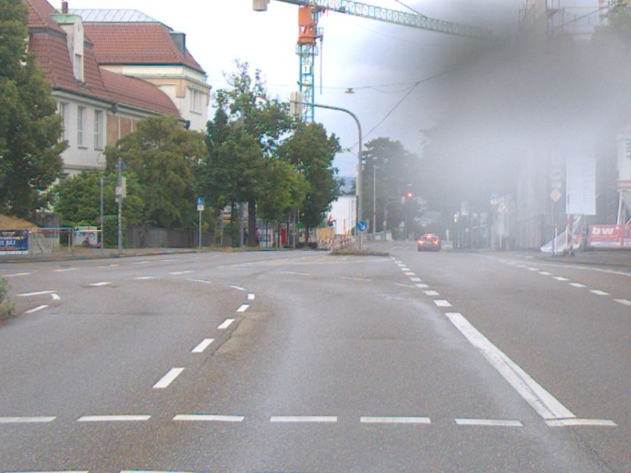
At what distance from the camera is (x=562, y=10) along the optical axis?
73.8 m

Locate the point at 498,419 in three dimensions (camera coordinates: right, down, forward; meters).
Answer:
(1.37, 1.31, 9.80)

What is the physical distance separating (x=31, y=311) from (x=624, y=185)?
5389 cm

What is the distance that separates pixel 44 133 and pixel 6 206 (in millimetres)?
6322

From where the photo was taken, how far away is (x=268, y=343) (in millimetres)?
15441

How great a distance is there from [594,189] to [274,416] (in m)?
63.3

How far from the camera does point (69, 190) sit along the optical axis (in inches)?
2709

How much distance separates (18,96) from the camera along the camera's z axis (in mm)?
58563

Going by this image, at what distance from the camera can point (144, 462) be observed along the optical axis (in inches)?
314

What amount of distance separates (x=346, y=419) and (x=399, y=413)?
55 centimetres

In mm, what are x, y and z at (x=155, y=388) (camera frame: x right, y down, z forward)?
(-1379, 1253, 11497)

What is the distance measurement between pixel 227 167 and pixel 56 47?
12.8 metres

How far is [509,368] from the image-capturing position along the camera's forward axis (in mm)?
13026

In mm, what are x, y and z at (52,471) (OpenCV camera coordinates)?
(-1522, 1298, 7722)

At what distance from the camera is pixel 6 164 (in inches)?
2326

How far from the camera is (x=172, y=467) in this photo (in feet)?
25.8

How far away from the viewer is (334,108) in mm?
54174
